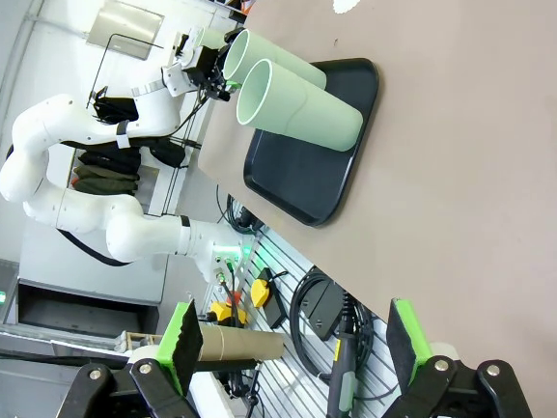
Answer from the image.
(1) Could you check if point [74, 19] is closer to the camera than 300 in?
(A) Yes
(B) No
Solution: (A)
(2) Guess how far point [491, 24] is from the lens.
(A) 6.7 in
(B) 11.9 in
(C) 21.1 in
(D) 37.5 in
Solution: (B)
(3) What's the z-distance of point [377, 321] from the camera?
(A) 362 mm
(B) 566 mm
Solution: (B)
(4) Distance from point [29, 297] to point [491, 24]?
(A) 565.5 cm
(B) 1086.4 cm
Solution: (A)
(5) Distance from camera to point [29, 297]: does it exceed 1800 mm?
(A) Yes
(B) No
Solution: (A)
